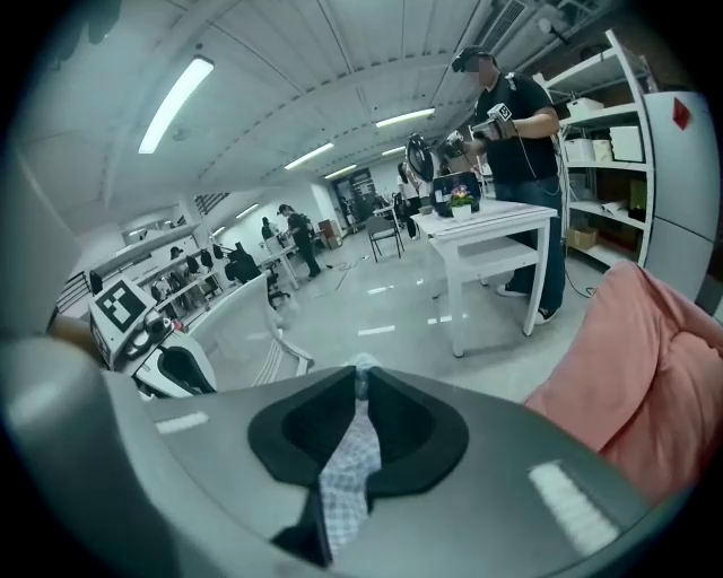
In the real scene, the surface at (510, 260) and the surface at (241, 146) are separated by 13 ft, point to point.
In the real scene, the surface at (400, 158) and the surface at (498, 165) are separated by 16 ft, point to point.
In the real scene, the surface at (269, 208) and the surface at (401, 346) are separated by 16 ft, point to point.
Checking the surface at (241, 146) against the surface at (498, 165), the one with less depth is the surface at (498, 165).
